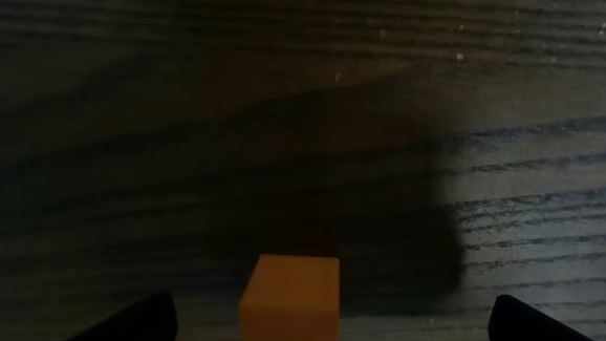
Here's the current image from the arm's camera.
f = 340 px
**Question:** How far left/right must the TCP travel to sit in line with the orange cube at (289, 304) (centimetres)?
**Answer:** 0.9 cm left.

**Question:** In the gripper's own coordinates, how far up or down is the orange cube at (289, 304) from its approach axis (centimetres)?
**Answer:** 1.1 cm up.

